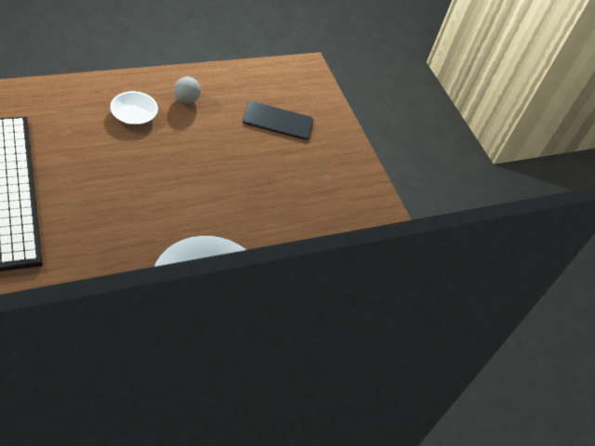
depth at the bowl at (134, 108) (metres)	1.53
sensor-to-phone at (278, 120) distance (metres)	1.58
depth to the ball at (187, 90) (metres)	1.53
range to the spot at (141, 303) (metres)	0.77
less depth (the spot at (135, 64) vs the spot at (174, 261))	spot at (174, 261)
